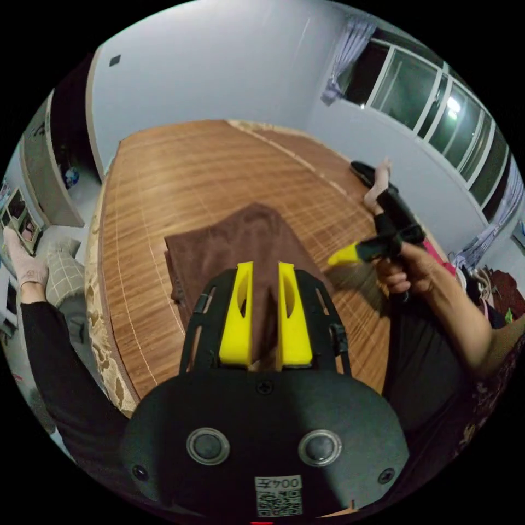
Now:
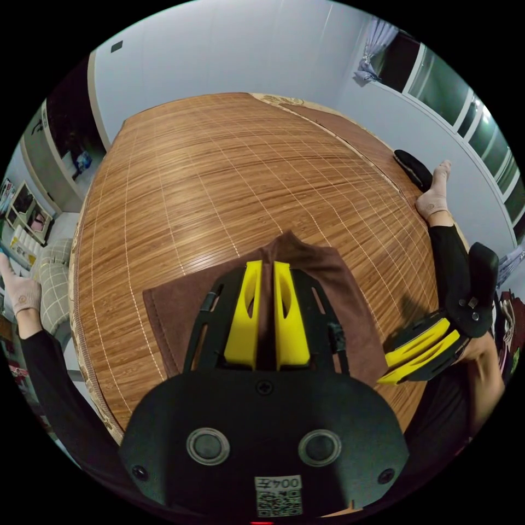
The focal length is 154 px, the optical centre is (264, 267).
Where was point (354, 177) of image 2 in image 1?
[307, 187]
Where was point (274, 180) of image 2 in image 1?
[244, 189]
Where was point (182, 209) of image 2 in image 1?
[185, 205]
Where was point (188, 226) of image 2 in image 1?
[191, 215]
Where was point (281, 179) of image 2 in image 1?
[249, 189]
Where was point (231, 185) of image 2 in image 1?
[216, 192]
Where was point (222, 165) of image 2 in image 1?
[210, 180]
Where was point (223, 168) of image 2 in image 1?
[210, 183]
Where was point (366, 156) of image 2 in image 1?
[318, 170]
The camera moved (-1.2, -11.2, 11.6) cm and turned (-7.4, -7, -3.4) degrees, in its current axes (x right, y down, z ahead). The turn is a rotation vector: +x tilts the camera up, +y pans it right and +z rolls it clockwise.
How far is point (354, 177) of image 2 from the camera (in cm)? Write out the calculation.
Same point in image 1: (307, 187)
Lens distortion: too large to triangulate
Depth by eye ~ 33.5 cm
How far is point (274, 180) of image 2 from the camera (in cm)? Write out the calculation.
Same point in image 1: (244, 189)
Lens distortion: too large to triangulate
Depth by eye ~ 26.9 cm
